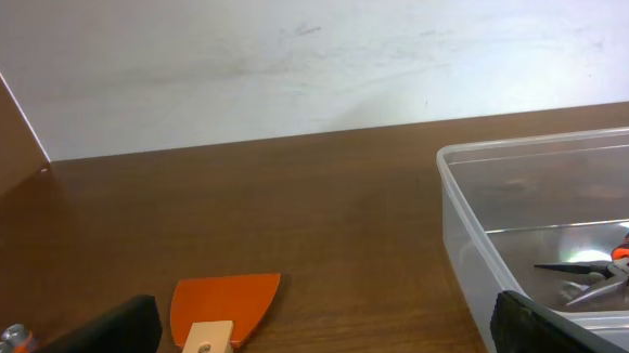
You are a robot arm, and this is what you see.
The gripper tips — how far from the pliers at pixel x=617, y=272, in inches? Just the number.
12
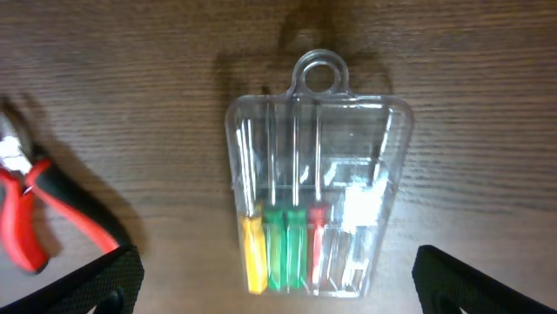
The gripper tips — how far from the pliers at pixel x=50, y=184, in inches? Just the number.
5
